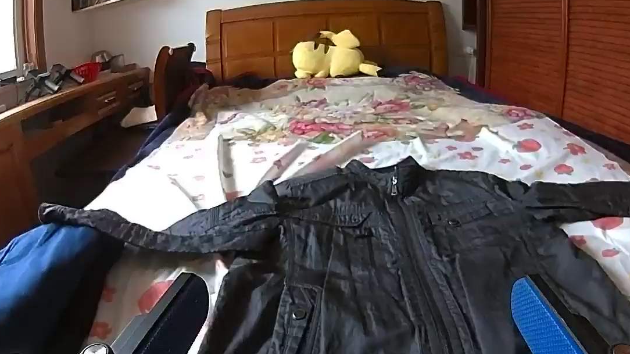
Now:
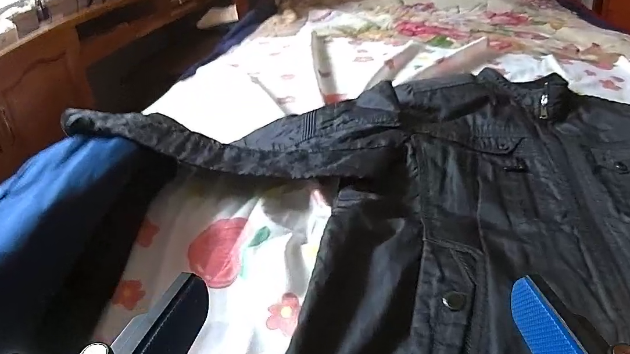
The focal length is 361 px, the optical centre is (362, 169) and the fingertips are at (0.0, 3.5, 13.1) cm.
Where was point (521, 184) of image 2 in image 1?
[365, 245]
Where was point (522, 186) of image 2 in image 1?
[366, 246]
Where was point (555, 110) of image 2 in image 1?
[404, 186]
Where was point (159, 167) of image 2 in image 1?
[112, 248]
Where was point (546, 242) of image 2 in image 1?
[372, 280]
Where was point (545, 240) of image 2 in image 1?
[372, 280]
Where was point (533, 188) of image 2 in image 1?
[374, 246]
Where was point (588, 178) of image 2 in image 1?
[419, 235]
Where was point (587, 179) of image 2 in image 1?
[419, 236]
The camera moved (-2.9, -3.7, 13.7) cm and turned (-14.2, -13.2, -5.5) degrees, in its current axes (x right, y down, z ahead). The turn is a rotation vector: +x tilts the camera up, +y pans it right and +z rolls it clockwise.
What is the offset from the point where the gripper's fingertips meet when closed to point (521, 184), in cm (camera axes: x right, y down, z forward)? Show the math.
In image 1: (365, 245)
Lens distortion: too large to triangulate
Depth ≈ 23.2 cm
Right of the camera ≈ 11.0 cm
Down from the camera ≈ 1.0 cm
Offset = (right, down, depth) − fingertips = (11.0, 1.0, 23.2) − (0.0, 3.5, 13.1) = (11.0, -2.5, 10.1) cm
If I closed now, would that point be between the fingertips? no
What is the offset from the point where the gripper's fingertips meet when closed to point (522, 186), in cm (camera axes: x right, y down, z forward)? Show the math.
In image 1: (366, 246)
Lens distortion: too large to triangulate
Depth ≈ 23.0 cm
Right of the camera ≈ 11.0 cm
Down from the camera ≈ 1.1 cm
Offset = (right, down, depth) − fingertips = (11.0, 1.1, 23.0) − (0.0, 3.5, 13.1) = (11.0, -2.4, 9.9) cm
If I closed now, would that point be between the fingertips? no
